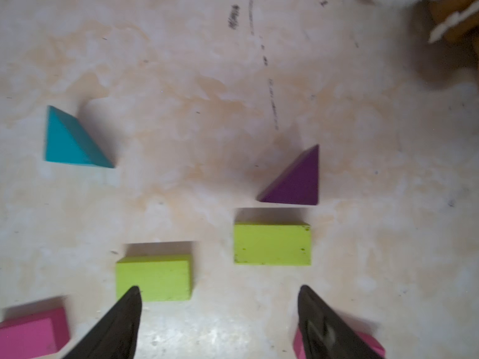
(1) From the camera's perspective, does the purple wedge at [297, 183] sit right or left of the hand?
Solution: Right
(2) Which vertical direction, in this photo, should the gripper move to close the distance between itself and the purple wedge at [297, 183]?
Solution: Up
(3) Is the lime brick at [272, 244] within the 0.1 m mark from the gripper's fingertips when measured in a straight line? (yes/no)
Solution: Yes
